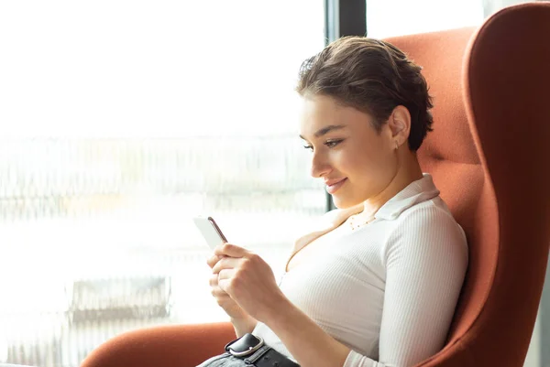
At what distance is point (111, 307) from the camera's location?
2.00 metres

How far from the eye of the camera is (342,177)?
50.8 inches

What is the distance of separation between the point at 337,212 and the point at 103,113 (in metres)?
0.80

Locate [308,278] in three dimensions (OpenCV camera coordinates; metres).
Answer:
(0.06, 0.18, 1.28)

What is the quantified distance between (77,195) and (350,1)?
3.25 feet

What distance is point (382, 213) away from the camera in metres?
1.26

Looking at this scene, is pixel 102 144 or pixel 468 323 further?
pixel 102 144

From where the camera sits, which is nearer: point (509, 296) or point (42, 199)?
point (509, 296)

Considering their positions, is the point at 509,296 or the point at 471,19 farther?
the point at 471,19

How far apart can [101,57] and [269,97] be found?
510 millimetres

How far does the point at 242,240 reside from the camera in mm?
2082

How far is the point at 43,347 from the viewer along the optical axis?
195 centimetres

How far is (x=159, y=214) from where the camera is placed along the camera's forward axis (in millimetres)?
2006

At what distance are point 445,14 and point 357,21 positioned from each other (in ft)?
1.05

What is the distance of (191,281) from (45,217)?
0.47 m

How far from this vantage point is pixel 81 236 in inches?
77.2

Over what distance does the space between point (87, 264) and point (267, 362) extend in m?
0.91

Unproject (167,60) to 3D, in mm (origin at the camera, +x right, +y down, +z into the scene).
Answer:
(-317, -361, 1988)

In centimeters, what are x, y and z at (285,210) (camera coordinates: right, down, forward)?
(3, 9, 212)

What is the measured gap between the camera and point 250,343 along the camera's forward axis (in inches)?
51.4

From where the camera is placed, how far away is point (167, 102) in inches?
78.4
